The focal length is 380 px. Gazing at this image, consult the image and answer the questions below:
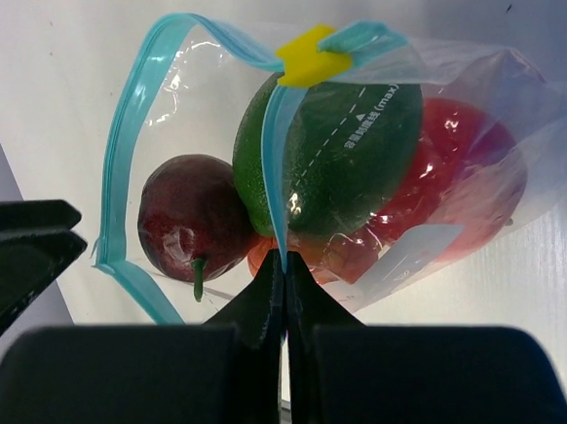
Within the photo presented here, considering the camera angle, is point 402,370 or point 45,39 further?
point 45,39

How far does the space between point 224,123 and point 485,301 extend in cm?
23.5

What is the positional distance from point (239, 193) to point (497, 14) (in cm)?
16.2

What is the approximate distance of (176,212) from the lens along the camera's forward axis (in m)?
0.156

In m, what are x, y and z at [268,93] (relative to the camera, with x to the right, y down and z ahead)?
(-0.006, -0.045, 0.145)

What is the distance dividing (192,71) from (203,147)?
0.210ft

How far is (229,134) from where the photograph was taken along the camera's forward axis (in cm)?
31.8

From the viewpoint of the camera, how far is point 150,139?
0.375m

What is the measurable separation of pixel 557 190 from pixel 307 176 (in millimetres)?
152

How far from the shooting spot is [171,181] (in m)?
0.162

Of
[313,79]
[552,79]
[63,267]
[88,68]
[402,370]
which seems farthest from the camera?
[88,68]

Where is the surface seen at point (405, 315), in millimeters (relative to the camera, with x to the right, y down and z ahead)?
(91, 77, 282)

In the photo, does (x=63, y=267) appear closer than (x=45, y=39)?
Yes

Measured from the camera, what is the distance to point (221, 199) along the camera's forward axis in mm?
158

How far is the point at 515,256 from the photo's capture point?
0.736 feet

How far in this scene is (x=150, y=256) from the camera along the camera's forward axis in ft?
0.555

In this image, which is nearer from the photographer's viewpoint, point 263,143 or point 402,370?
point 402,370

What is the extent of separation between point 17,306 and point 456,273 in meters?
0.240

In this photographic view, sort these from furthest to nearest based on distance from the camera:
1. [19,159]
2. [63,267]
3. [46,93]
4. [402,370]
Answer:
1. [19,159]
2. [46,93]
3. [63,267]
4. [402,370]

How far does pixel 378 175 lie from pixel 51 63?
438mm

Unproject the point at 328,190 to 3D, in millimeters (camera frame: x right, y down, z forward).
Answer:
(16, -8, 138)

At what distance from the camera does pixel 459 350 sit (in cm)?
3.2

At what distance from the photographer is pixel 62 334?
0.112 feet
